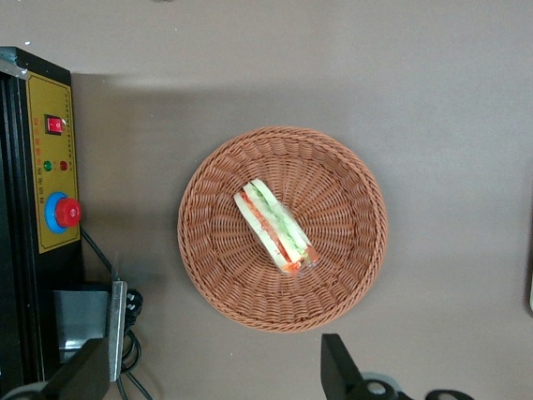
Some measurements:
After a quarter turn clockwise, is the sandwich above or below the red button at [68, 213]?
Below
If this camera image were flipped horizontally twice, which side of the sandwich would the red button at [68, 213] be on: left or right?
Left
